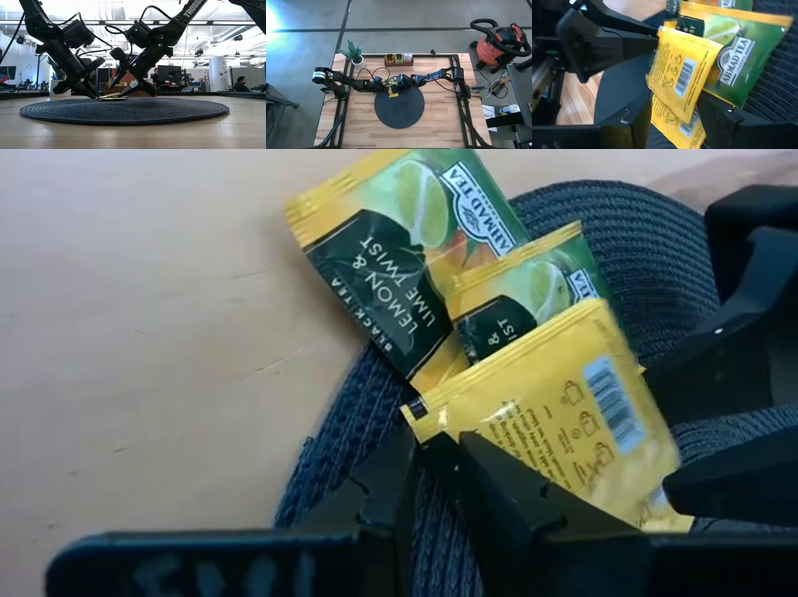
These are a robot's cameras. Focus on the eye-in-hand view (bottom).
Centering the tool tip on the yellow packet at (563,423) calls for a sideways translation of 3.7 centimeters right.
Projected onto the approach axis, the distance from the fingertips to the yellow packet at (563,423) comes to 1.0 centimeters.
